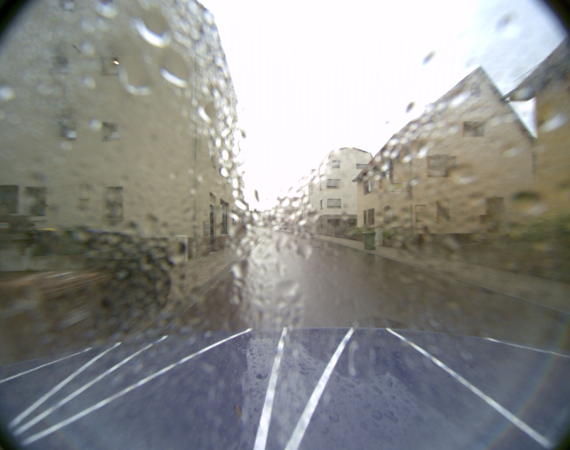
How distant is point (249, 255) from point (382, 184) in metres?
11.1

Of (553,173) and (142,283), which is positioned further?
(553,173)

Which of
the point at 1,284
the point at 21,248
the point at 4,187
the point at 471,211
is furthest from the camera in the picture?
the point at 471,211

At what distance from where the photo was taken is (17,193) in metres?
9.39

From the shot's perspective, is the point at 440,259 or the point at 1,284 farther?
the point at 440,259

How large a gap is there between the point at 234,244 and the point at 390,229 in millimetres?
11311

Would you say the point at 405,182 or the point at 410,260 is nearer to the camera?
the point at 410,260

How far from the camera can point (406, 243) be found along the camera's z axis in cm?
1117

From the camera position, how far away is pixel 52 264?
6.54m

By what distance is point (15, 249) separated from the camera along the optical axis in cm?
621

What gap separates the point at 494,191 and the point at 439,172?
11.6ft

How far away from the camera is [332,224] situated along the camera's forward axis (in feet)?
99.5

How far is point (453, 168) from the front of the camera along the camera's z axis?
11.8 meters

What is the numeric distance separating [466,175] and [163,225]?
54.4 ft

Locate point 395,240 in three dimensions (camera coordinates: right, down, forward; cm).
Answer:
(632, 79, 1154)

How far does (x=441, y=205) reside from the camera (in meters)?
11.7

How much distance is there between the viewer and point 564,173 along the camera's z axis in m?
5.48

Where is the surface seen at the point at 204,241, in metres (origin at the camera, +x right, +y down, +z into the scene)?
(-3.85, 0.66, 9.47)

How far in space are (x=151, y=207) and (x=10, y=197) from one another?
22.0 feet

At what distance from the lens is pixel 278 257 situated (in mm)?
10152

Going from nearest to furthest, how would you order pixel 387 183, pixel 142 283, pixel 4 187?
pixel 142 283 < pixel 4 187 < pixel 387 183

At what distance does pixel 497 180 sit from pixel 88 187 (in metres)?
21.4

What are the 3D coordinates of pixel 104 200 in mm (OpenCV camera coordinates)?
(-7995, -1191, 8821)
